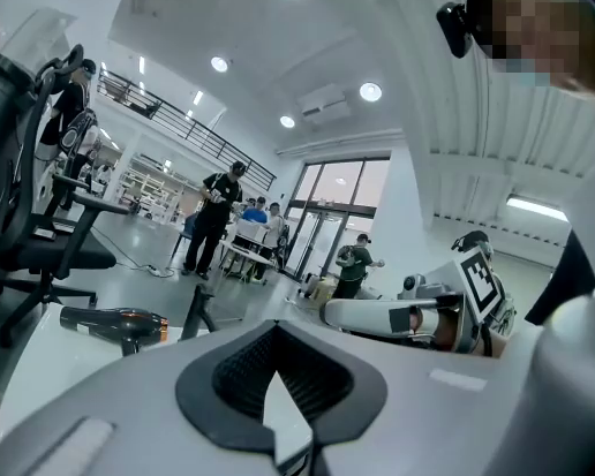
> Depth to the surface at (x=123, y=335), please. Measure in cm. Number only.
20.9
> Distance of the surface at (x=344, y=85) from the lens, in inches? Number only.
137.9
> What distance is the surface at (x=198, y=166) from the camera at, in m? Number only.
4.794
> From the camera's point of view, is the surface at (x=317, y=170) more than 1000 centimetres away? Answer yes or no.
no
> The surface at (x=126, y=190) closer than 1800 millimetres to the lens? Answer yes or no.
no
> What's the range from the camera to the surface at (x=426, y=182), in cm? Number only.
211.8
